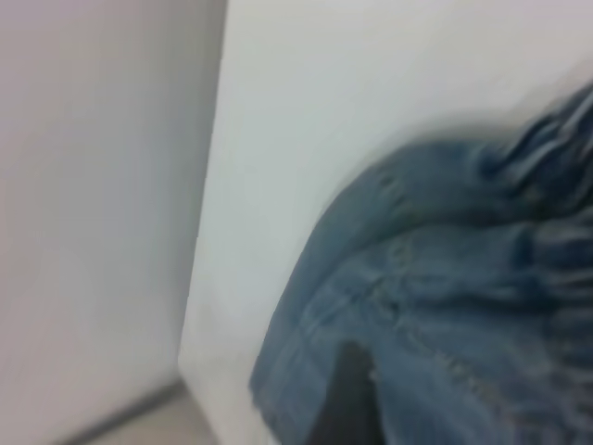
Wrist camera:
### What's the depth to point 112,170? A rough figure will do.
roughly 46 centimeters

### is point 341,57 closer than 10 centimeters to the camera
no

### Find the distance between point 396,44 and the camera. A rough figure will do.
roughly 20 centimeters

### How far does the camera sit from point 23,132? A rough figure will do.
roughly 40 centimeters

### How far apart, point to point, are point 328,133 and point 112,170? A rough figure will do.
roughly 26 centimeters

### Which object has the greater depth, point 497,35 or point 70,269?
point 70,269

